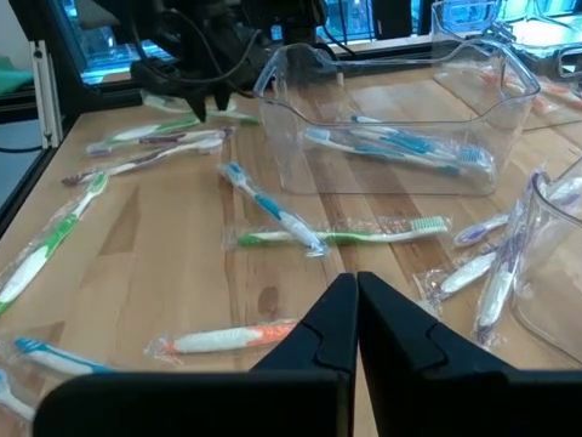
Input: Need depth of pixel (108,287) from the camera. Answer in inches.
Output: 13.1
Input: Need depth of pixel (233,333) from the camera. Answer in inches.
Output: 10.7
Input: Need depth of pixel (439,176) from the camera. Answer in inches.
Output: 15.8
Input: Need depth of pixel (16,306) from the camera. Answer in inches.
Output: 12.9
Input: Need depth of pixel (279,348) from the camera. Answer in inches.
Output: 2.5
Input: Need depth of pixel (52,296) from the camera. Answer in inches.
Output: 13.0
